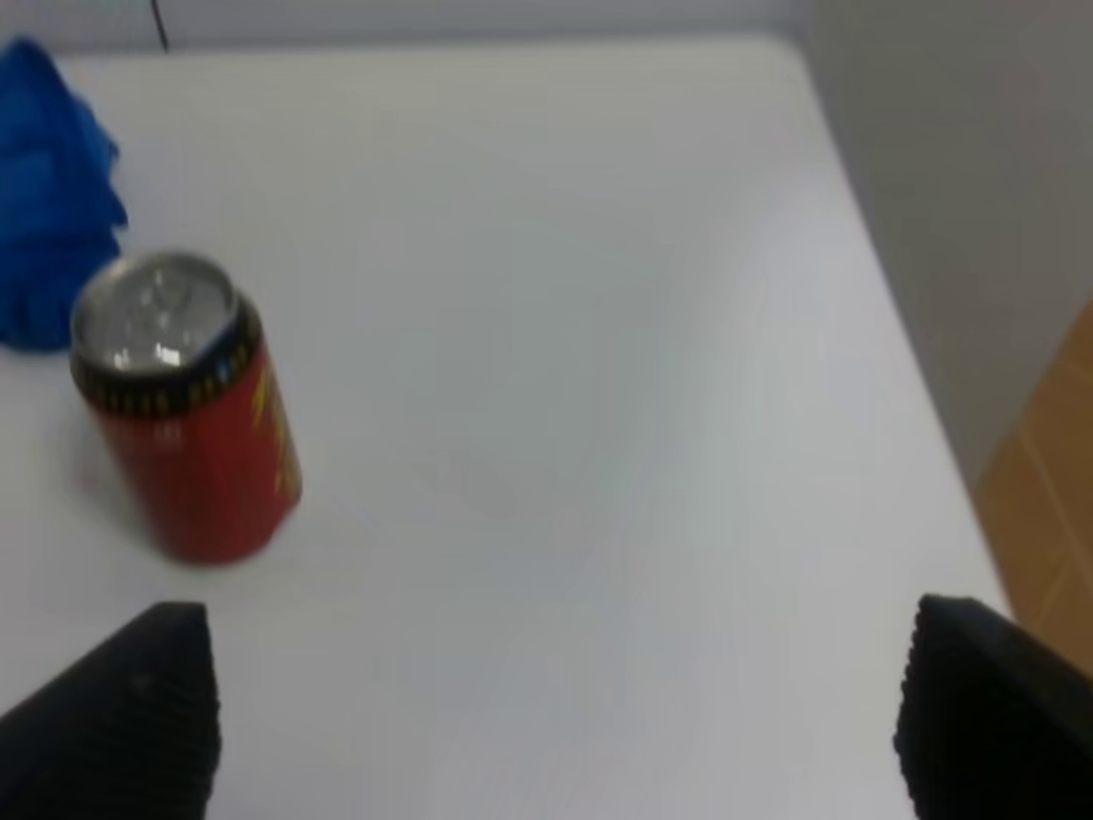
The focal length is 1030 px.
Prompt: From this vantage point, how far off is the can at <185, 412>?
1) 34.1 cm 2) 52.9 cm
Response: 1) 34.1 cm

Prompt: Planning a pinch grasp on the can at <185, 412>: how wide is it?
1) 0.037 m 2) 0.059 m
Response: 2) 0.059 m

